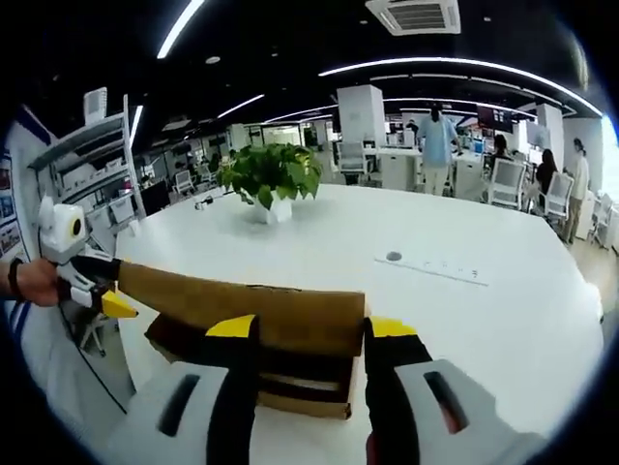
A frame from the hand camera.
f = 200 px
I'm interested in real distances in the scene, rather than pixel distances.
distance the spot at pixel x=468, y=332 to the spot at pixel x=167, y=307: 0.419 m
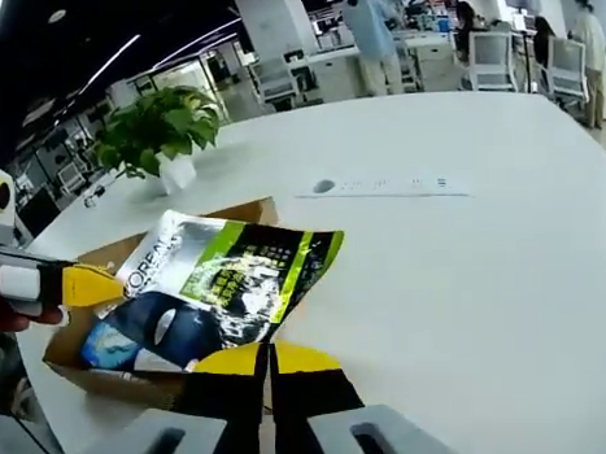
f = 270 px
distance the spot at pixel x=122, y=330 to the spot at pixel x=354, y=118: 0.757 m
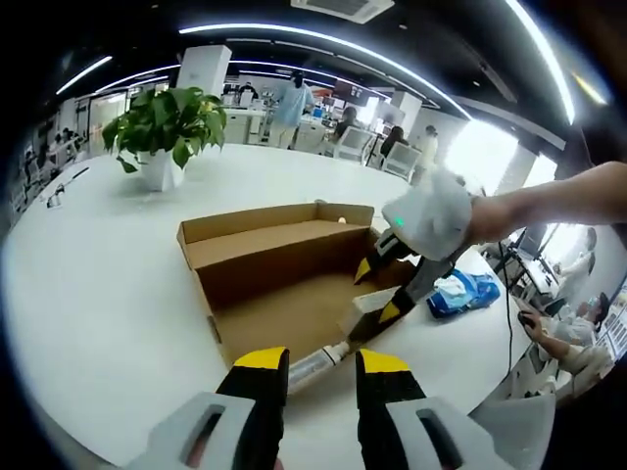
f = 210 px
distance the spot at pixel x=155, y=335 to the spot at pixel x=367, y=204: 0.665 m
